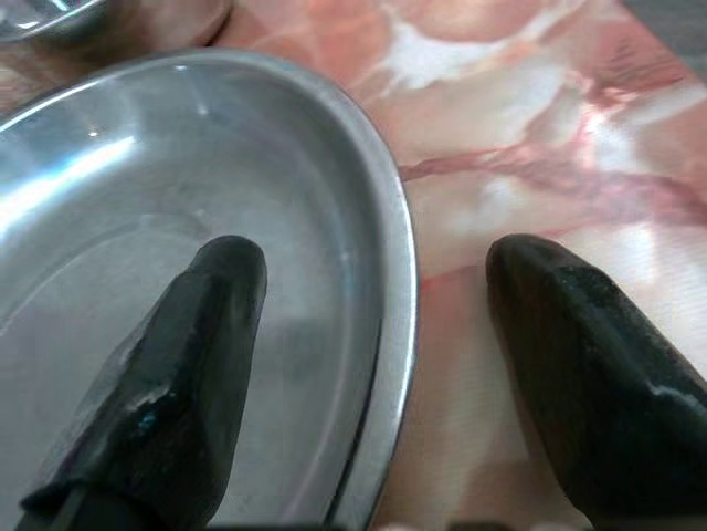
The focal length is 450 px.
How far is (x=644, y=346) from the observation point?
0.060 metres

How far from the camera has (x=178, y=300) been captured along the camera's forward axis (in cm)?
6.9

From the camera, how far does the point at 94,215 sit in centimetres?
15.9

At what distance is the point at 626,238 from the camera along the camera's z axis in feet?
0.336

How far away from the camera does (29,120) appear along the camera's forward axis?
0.507 ft

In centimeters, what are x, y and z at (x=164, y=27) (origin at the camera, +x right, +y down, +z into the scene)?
(-7.3, -9.0, 17.1)

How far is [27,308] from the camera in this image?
0.148 meters

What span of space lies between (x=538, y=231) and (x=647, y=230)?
0.077 feet

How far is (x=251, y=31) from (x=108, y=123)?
80 mm

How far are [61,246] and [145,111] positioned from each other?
2.21 inches

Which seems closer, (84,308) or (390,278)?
(390,278)

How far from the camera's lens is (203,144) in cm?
16.0

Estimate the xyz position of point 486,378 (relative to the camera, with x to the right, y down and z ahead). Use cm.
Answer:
(2.8, 2.4, 9.2)

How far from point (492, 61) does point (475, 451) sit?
117 mm

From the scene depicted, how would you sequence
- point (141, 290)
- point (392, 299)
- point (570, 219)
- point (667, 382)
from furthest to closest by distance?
1. point (141, 290)
2. point (570, 219)
3. point (392, 299)
4. point (667, 382)

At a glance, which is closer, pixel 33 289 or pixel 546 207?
pixel 546 207

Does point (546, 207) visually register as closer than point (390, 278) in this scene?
No

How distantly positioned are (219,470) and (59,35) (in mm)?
177

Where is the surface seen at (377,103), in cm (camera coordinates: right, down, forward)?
(0.8, -5.1, 14.5)

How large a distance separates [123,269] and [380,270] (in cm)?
9.7

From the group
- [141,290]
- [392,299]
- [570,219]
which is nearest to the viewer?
[392,299]

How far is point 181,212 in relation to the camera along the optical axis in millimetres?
151

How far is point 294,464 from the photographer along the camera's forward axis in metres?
0.094
